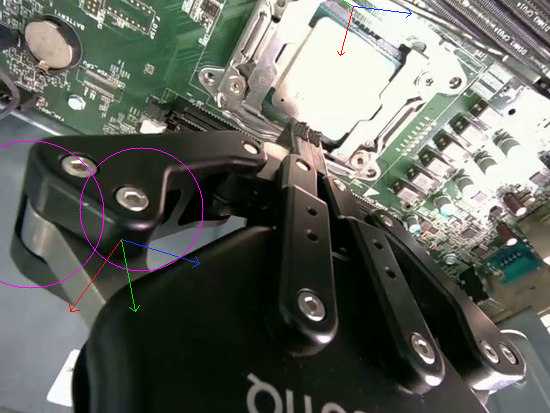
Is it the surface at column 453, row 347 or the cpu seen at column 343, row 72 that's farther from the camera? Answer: cpu seen at column 343, row 72
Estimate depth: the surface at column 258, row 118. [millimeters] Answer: 164
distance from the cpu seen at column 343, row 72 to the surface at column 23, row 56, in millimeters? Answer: 148
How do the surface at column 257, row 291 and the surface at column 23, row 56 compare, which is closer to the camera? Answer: surface at column 257, row 291
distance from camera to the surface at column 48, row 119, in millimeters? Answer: 176
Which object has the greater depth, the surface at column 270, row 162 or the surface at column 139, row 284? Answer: surface at column 270, row 162
